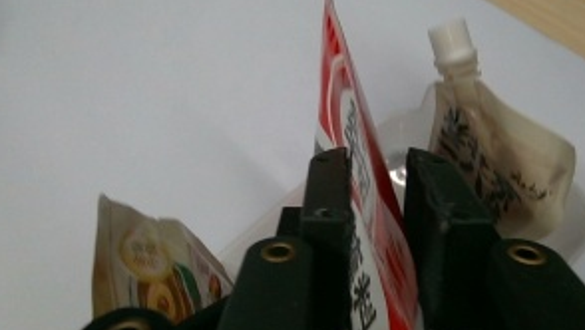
Operator: Camera-to-spouted beige pouch near (494, 152) range?
Robot: The estimated depth of the spouted beige pouch near (494, 152) from the camera is 18.5 cm.
Operator: Find the depth of pixel (582, 207).
Robot: The distance between the camera and pixel (582, 207) comes out to 21.8 cm.
Operator: Say how far the spouted beige pouch near (494, 152) is from pixel (285, 285).
Robot: The Euclidean distance from the spouted beige pouch near (494, 152) to pixel (285, 285) measures 15.4 cm.
Operator: Distance between pixel (299, 271) and pixel (582, 207) please
Robot: The estimated distance from pixel (582, 207) to pixel (299, 271) is 21.6 cm.
Operator: Tell me how far into the scene pixel (168, 70) sits, measured from the camera.
Robot: From where the picture was taken, pixel (168, 70) is about 42.6 cm away.
Operator: does pixel (285, 285) sit closer to the lens than pixel (462, 66) does
(yes/no)
Robot: yes
Operator: Give the depth of pixel (148, 199) relative to the camera.
Robot: By my estimate, pixel (148, 199) is 37.1 cm from the camera.
